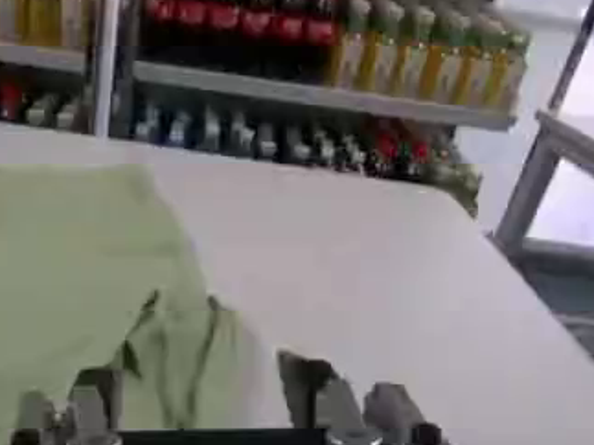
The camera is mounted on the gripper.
[request] the depth at point 558,291 in cm? Digits only.
[reply] 237.5
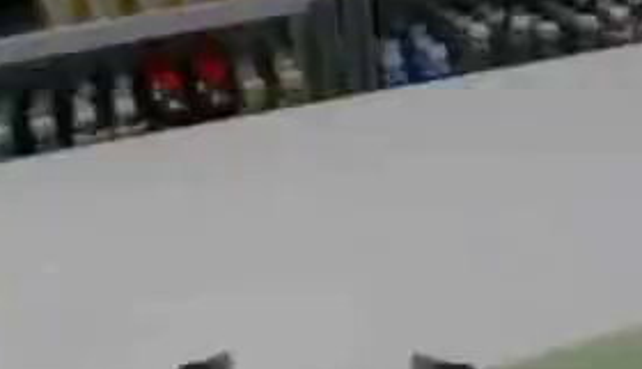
[request] the depth at point 594,356 in cm? Digits only.
[reply] 30.6
